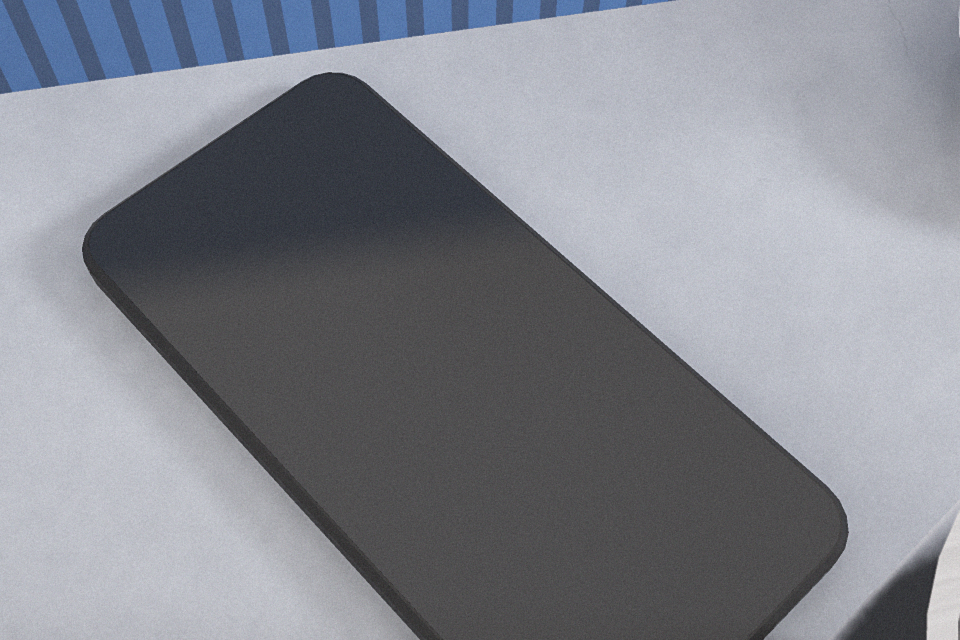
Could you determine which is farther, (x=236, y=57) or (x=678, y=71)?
(x=236, y=57)

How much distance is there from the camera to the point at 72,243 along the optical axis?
26.8cm

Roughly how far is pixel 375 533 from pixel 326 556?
0.013m

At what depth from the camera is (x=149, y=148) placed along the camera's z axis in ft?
0.923

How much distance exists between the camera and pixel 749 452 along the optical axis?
23.6 centimetres

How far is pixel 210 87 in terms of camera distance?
11.44 inches

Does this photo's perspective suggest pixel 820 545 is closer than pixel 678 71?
Yes

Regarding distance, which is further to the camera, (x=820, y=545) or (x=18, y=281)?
(x=18, y=281)

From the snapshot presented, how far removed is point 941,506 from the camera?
240 millimetres

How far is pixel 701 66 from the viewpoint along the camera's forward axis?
295 millimetres

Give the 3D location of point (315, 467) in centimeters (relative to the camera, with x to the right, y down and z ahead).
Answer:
(-3.1, 2.8, 23.4)

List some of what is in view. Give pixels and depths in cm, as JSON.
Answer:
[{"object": "phone", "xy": [456, 389], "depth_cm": 24.2}]

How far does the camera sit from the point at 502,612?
0.220m

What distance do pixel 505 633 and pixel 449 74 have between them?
137 mm

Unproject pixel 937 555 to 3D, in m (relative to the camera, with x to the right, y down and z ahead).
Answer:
(0.047, 0.024, 0.127)

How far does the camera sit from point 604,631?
0.717ft

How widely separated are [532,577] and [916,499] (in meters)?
0.079

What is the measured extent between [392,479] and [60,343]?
0.259 ft
